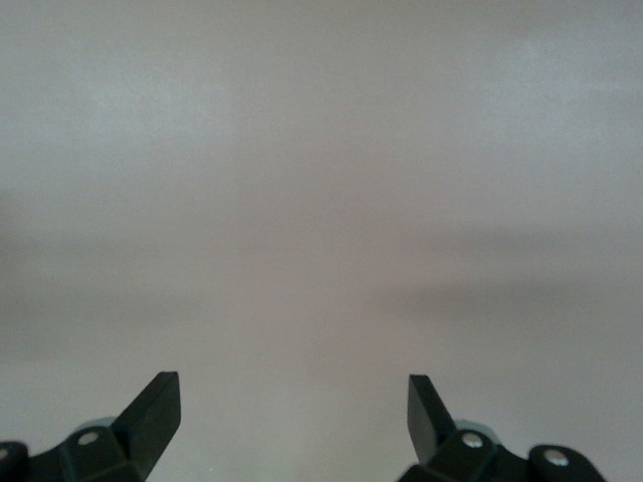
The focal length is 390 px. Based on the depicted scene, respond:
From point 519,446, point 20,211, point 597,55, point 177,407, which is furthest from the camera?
point 519,446

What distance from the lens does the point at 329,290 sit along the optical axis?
54.0 cm

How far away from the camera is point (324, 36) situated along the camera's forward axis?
1.539 feet

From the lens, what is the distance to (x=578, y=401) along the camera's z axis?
571 mm

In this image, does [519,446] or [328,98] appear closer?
[328,98]

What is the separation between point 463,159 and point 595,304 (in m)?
0.281

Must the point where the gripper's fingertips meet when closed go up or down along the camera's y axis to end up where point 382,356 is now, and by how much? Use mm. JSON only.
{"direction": "down", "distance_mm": 106}

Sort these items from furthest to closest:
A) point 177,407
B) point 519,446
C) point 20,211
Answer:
point 519,446 > point 20,211 > point 177,407

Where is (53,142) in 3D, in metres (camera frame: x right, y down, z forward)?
(-0.352, -0.131, 0.501)

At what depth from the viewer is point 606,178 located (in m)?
0.501

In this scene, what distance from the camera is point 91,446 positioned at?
10.2cm

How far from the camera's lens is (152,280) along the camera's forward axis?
1.773ft

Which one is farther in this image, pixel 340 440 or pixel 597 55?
pixel 340 440

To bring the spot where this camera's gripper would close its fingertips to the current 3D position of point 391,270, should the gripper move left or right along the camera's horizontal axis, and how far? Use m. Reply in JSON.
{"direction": "right", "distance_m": 0.103}

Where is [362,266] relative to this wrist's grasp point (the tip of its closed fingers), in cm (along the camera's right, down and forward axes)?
(6.3, -2.7, 36.8)

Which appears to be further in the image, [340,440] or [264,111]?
[340,440]

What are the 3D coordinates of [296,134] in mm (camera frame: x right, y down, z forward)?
(-35, -138, 495)

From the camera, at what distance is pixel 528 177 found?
50.2cm

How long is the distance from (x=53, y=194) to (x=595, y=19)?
0.717 metres

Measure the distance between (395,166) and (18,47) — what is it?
0.491 meters

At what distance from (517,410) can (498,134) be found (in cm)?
40.4

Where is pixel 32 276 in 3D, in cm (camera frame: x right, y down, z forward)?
(-41.0, 4.8, 54.1)

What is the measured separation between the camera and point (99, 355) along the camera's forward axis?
568mm

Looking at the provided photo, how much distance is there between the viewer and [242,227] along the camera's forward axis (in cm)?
52.2

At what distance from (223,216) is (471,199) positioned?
1.079 ft

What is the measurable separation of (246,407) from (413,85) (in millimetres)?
508

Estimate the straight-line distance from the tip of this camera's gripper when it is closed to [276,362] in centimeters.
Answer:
42.2
